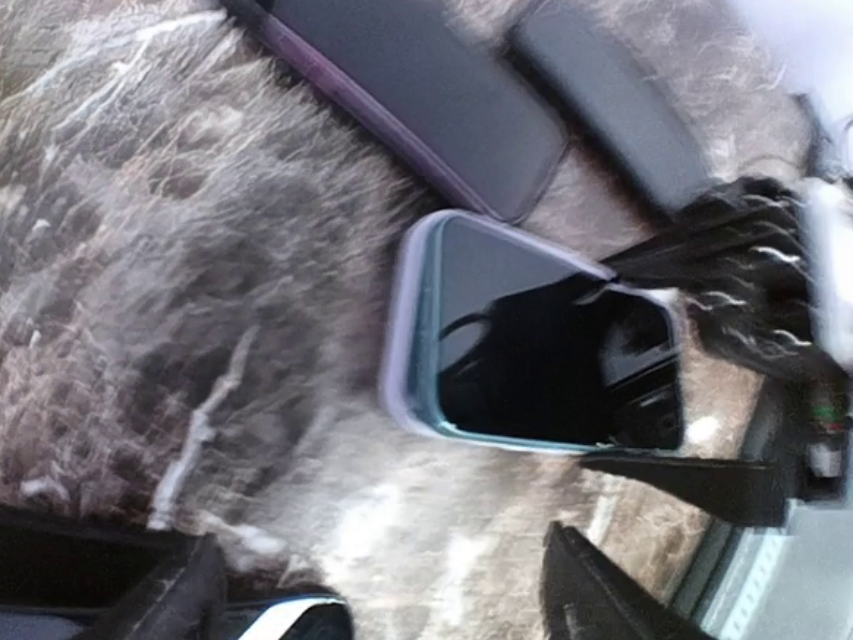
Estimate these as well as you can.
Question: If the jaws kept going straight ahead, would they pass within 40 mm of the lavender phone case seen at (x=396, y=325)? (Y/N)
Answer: Y.

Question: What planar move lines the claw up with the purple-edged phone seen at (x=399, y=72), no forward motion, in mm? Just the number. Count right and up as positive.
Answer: (7, 92)

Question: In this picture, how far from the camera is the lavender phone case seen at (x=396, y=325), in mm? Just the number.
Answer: 154

